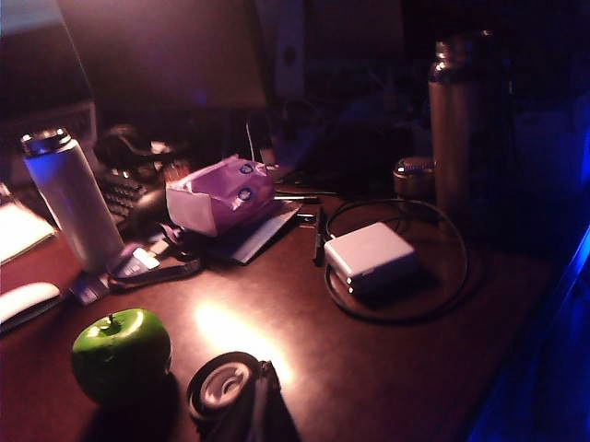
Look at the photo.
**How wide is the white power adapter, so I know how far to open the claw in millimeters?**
84 millimeters

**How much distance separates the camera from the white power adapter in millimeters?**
447 millimeters

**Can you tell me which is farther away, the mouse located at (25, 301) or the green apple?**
the mouse

